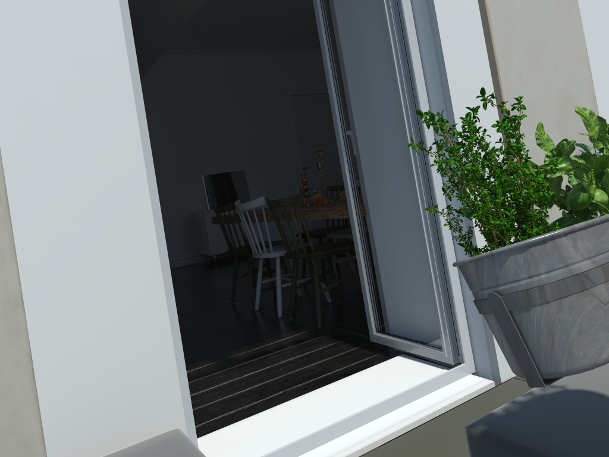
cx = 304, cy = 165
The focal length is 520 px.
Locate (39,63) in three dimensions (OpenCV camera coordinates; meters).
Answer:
(-0.67, -0.26, 1.33)

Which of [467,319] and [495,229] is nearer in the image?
[495,229]

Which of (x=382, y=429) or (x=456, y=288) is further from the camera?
(x=456, y=288)

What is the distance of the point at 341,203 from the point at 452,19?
1.56 m

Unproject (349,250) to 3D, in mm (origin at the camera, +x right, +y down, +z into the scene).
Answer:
(295, 554, 3445)

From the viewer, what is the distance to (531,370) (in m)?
0.61

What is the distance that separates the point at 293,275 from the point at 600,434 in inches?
106

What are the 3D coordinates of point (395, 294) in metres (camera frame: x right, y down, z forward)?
(2.57, 3.64, 14.82)

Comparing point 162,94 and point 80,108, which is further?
point 162,94

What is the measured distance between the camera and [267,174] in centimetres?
831

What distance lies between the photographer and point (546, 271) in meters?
0.60

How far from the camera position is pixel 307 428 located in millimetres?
1867

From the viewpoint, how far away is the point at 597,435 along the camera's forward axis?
90 cm

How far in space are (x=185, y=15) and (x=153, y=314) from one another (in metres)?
4.25

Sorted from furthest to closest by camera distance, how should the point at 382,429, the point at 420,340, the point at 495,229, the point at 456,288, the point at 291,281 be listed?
the point at 420,340 → the point at 291,281 → the point at 456,288 → the point at 382,429 → the point at 495,229

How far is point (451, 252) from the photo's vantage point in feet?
6.95

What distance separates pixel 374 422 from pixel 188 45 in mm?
6543

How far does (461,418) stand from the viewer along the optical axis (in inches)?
70.8

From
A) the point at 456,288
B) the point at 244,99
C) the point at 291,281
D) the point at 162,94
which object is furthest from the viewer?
the point at 244,99

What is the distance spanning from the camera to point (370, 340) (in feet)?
8.59

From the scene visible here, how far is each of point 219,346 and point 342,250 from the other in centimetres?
95

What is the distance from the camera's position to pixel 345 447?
5.56 ft

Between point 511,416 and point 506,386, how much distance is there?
1094 mm
